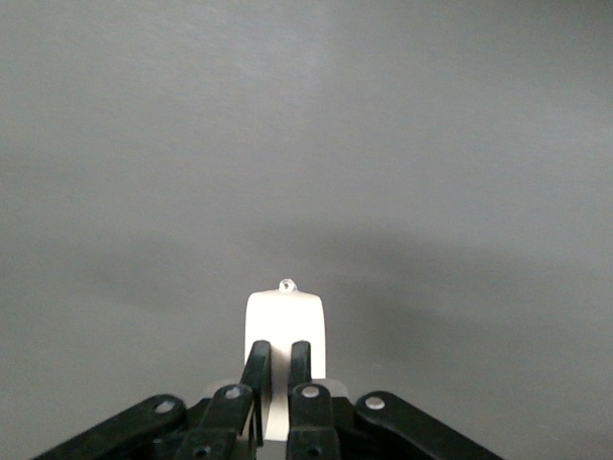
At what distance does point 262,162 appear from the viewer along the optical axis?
1.083 feet

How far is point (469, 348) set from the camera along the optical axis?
1.186 ft

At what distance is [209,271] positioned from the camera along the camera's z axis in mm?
353

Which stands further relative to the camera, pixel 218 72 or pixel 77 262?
pixel 77 262

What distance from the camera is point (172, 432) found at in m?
0.106

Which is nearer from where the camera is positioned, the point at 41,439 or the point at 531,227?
the point at 531,227

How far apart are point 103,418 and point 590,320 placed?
1.566 feet

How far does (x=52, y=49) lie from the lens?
1.037 ft

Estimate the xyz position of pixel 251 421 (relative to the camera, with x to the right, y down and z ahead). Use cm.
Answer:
(-1.7, 5.8, 11.7)

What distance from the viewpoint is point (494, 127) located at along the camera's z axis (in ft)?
1.045

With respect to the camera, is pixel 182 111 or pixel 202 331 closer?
pixel 182 111

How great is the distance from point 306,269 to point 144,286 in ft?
0.490

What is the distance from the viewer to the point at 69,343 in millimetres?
373

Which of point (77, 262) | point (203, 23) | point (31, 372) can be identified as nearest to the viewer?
point (203, 23)

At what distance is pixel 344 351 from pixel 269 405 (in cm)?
22.6

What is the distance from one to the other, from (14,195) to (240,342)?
24.0 centimetres

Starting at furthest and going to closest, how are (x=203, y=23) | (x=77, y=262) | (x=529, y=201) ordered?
(x=77, y=262), (x=529, y=201), (x=203, y=23)

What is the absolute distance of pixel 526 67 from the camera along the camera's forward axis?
308 mm

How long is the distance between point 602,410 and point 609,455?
0.051m

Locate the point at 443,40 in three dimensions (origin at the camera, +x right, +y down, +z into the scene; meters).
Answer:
(0.108, -0.148, 0.306)

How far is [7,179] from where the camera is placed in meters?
0.340

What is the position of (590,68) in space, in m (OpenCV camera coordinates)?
(0.224, -0.127, 0.307)

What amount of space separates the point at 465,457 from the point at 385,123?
0.272m
